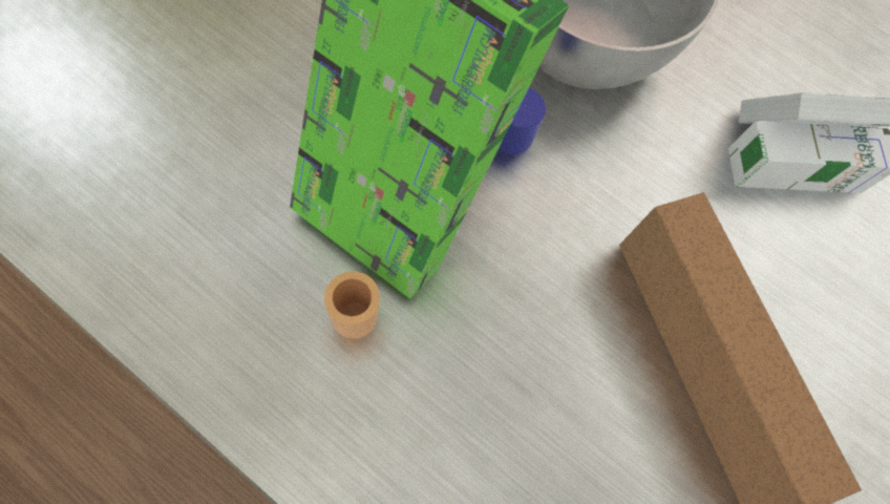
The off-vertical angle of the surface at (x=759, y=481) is 0 deg.
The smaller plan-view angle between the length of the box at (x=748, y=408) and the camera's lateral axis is 71 deg.
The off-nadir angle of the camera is 22 deg.
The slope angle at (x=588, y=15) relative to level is 0 deg.
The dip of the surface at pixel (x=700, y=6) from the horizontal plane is 83 deg.
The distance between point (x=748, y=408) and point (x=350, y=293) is 23.0 centimeters.
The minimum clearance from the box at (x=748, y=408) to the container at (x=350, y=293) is 16.7 centimeters.
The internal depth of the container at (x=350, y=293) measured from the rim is 3.9 centimeters.
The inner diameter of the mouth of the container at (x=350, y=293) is 2.2 centimeters.
